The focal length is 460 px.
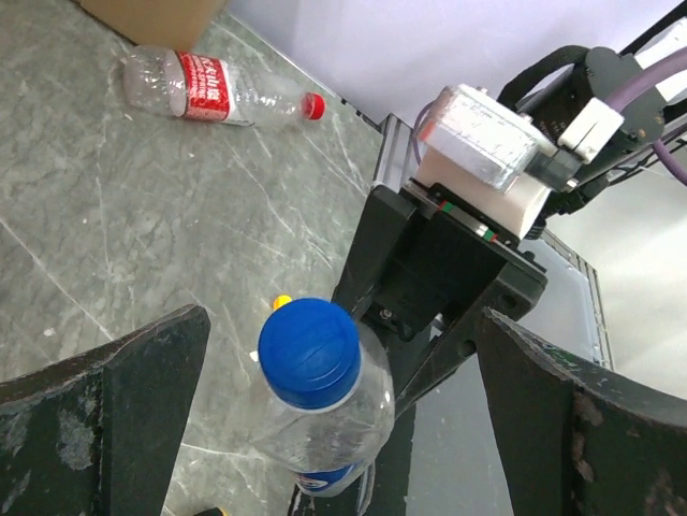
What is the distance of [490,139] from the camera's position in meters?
0.166

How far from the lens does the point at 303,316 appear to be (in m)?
0.134

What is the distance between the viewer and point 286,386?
127 millimetres

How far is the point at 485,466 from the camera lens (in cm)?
52.3

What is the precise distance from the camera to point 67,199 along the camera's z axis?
0.387m

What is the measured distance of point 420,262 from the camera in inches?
9.41

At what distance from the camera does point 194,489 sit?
1.127 feet

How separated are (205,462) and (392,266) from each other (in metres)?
0.229

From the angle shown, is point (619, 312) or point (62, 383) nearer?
point (62, 383)

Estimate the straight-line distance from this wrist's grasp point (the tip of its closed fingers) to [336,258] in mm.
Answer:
390

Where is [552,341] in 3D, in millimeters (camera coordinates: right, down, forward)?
(343, 136, 746)

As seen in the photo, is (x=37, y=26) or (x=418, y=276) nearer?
(x=418, y=276)

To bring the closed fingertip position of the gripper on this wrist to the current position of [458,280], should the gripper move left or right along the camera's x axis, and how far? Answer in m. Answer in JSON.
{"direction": "right", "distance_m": 0.059}

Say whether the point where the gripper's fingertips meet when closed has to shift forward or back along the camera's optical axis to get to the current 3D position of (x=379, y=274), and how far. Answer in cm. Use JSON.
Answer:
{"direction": "forward", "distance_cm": 8.4}

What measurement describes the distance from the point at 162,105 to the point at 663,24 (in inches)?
18.97

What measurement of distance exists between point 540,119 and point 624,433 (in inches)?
8.06

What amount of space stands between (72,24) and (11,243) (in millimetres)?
257

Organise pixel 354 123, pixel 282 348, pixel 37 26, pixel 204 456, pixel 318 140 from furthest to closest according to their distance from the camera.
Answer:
pixel 354 123 → pixel 318 140 → pixel 37 26 → pixel 204 456 → pixel 282 348

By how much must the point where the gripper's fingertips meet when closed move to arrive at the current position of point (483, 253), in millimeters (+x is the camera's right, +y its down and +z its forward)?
(66, -21, 62)

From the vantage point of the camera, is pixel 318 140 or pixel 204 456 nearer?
pixel 204 456

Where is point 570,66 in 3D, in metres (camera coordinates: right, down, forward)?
(0.117, -0.099, 0.234)

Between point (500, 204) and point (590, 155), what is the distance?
4.7 cm

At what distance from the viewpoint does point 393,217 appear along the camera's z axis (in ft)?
0.700

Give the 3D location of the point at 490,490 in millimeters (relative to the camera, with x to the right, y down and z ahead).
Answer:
(164, 260, 509)

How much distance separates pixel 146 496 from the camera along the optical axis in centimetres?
10.9

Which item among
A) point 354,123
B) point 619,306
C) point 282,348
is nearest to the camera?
point 282,348
